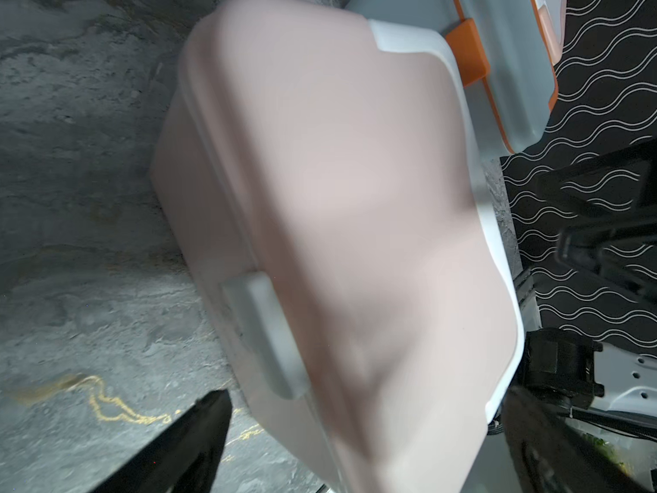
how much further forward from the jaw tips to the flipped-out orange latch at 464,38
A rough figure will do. 24 cm
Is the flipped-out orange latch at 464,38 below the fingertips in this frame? no
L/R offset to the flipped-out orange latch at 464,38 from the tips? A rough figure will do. 8 cm to the right
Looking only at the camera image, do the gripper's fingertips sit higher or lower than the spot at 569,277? lower
